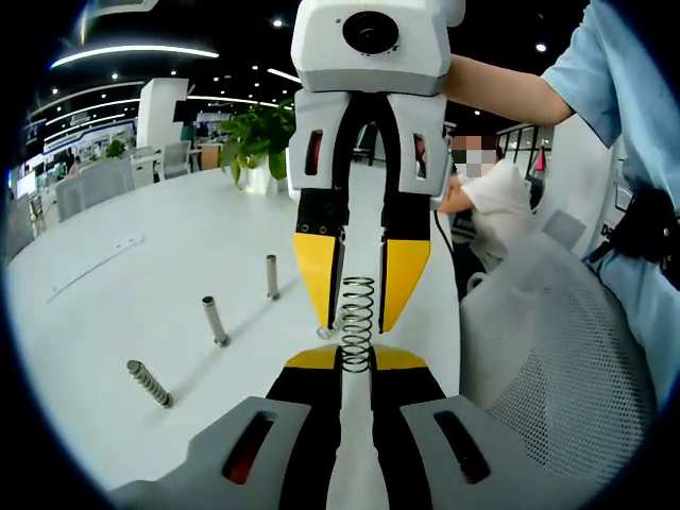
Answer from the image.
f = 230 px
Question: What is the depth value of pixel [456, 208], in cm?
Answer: That's 74.9 cm.

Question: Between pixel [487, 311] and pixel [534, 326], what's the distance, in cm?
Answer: The distance is about 7.9 cm.

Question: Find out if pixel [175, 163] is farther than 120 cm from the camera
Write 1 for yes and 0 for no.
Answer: 1

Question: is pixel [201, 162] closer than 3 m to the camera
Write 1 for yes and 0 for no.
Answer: 0

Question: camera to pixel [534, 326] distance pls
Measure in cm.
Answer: The camera is 16.7 cm from pixel [534, 326].

